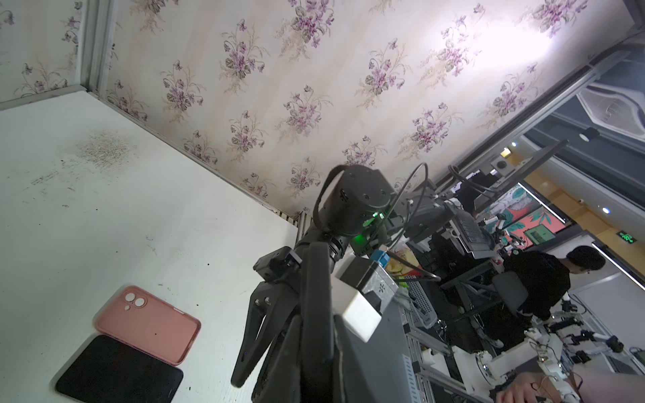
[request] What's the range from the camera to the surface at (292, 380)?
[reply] Roughly 0.062 meters.
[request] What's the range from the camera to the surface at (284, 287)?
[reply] Roughly 0.206 meters.
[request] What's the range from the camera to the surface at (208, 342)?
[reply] Roughly 0.441 meters.
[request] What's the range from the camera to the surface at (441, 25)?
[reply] Roughly 0.563 meters.
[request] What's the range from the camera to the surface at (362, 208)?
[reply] Roughly 0.230 meters.
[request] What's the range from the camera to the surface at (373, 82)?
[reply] Roughly 0.642 meters.
